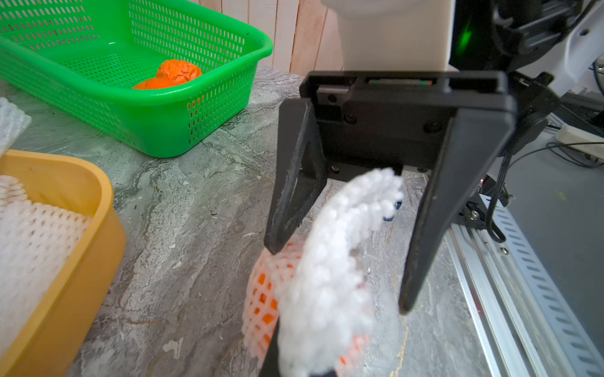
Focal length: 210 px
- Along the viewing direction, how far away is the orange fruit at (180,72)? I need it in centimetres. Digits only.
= 28.3
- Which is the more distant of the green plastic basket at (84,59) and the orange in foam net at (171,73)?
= green plastic basket
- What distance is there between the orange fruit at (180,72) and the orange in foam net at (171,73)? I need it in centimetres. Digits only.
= 1.1
